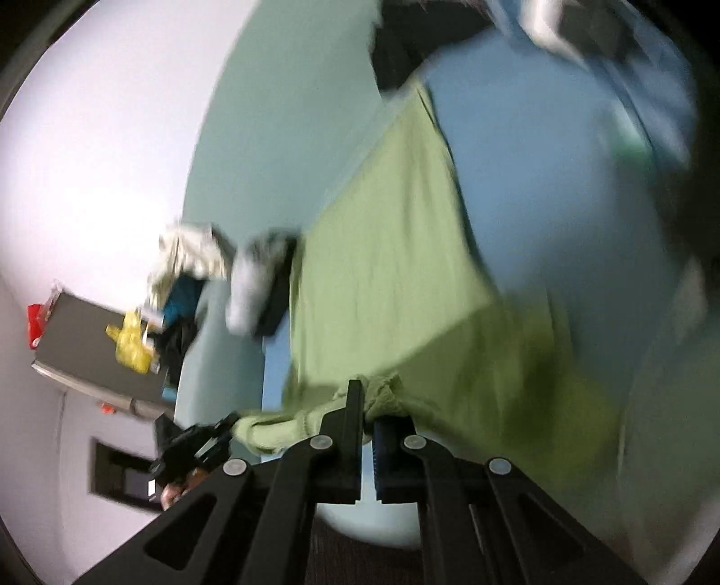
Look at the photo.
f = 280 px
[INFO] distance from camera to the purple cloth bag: not in frame
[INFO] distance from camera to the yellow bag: 110.3 centimetres
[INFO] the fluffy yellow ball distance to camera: fluffy yellow ball not visible
